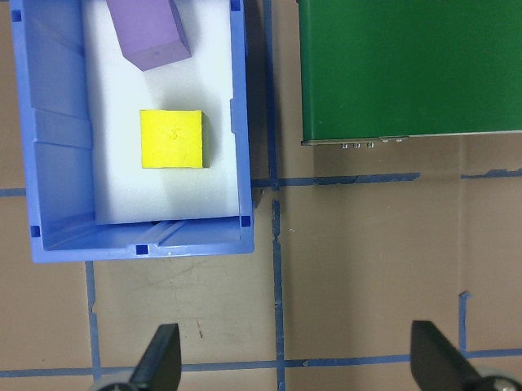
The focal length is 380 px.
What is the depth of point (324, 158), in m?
0.48
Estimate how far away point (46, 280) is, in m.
0.49
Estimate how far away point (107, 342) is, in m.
0.50
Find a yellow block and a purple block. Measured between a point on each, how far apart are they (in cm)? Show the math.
Yellow block: at (171, 133), depth ≈ 38.8 cm
Purple block: at (148, 24), depth ≈ 37.6 cm
Difference across the image ≈ 10.9 cm
Depth difference = 38.8 - 37.6 = 1.2 cm
Straight-line distance = √(difference across the image² + depth difference²) = √(10.9² + 1.2²) = 11.0 cm
